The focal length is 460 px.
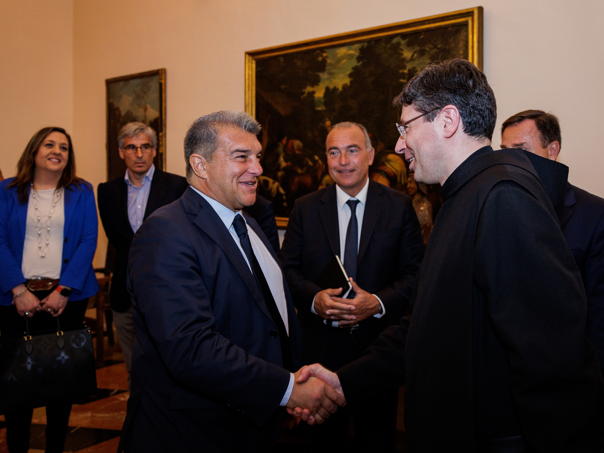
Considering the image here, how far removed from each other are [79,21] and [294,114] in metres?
4.21

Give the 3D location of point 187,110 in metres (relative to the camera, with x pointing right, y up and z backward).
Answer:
(-1.35, 1.37, -5.52)

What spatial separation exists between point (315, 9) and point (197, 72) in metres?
1.68

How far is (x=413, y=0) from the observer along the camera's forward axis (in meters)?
3.88

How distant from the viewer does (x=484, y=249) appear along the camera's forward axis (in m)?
1.20

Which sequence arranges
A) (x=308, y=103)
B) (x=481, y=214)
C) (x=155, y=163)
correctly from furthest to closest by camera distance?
(x=155, y=163), (x=308, y=103), (x=481, y=214)

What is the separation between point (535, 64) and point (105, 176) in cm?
545

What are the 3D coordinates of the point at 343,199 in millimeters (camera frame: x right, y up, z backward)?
(272, 176, -3045)

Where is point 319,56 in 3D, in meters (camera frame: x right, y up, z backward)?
(0.17, 1.62, -4.42)

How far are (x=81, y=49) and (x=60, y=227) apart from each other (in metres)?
4.51

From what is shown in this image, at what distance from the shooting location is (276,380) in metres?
1.74

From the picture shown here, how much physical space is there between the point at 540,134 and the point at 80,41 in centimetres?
655

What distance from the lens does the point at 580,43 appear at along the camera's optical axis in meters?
3.14

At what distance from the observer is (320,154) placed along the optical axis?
4.46 meters

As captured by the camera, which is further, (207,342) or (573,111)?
(573,111)

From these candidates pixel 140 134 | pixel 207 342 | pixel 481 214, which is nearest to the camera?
pixel 481 214

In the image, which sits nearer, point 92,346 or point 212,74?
point 92,346

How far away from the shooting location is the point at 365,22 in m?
4.16

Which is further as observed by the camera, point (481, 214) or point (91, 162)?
point (91, 162)

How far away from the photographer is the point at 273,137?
478 cm

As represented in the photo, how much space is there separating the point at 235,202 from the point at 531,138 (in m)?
1.68

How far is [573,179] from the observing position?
3213 mm

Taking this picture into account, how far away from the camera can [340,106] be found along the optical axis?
4.29 meters
